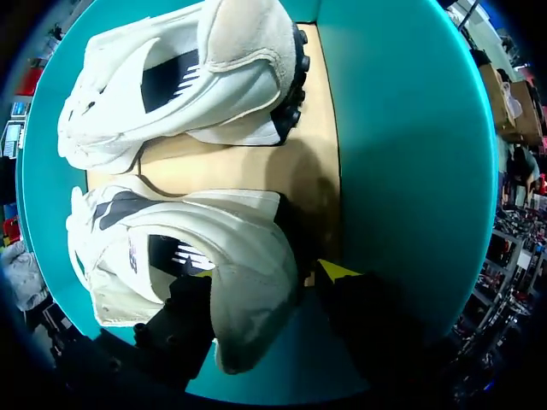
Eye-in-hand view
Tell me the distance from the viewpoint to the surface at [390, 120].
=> It's roughly 2.7 inches from the lens.
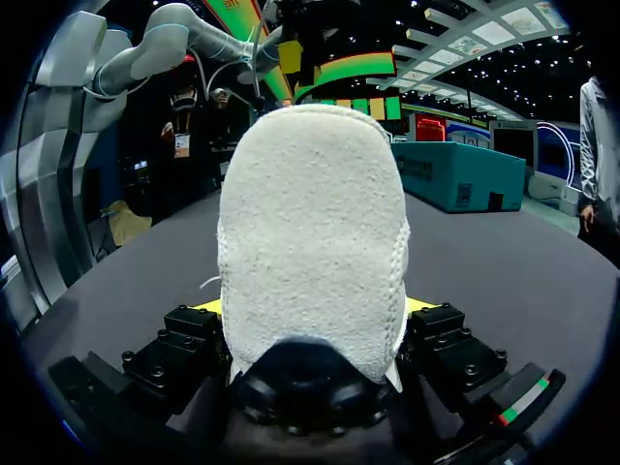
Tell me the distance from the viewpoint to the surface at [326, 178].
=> It's roughly 2.2 inches from the lens.
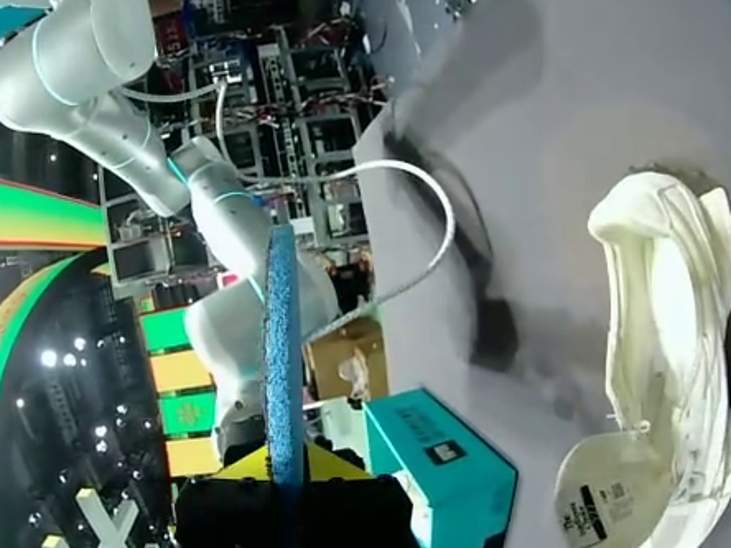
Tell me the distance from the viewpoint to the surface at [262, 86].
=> It's roughly 91.3 inches from the lens.
